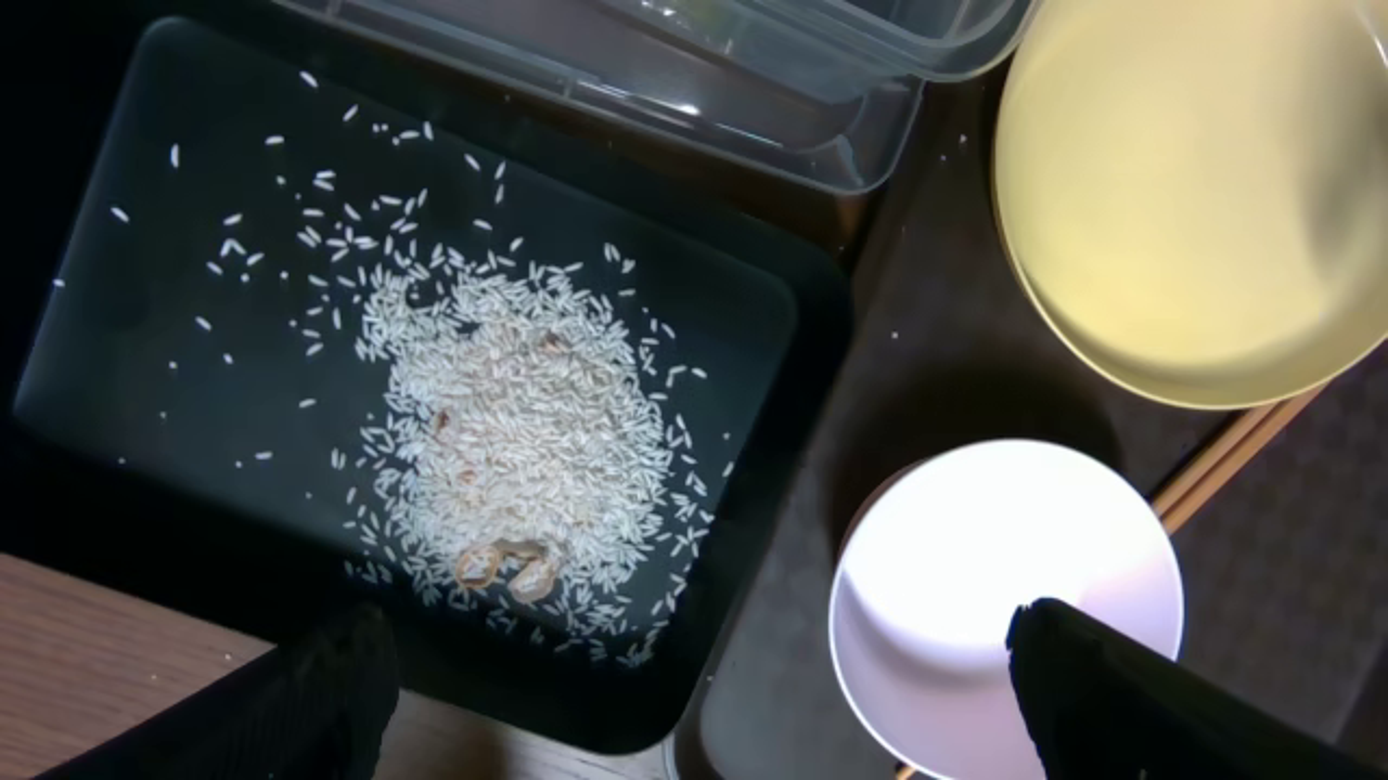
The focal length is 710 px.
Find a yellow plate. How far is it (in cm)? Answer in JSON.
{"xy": [1193, 141], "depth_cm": 27.0}
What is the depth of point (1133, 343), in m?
0.278
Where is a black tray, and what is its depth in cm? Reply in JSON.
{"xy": [200, 553], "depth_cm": 25.5}
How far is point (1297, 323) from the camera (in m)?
0.282
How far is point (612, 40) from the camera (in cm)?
25.0
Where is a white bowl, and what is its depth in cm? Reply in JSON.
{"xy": [1005, 523], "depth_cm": 27.7}
